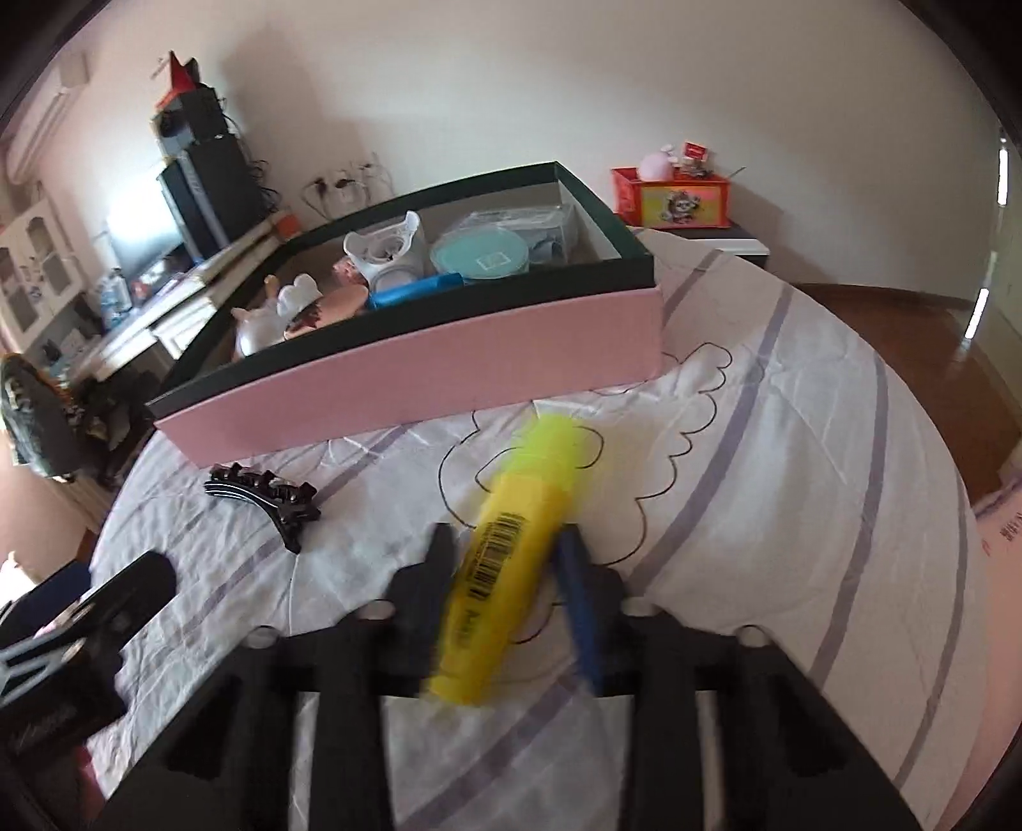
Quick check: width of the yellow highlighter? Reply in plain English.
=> Roughly 2.3 cm.
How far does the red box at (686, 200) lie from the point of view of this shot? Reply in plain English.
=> It's roughly 90.1 cm from the lens.
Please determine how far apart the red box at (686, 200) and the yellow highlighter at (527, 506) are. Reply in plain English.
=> Around 118.1 cm, point to point.
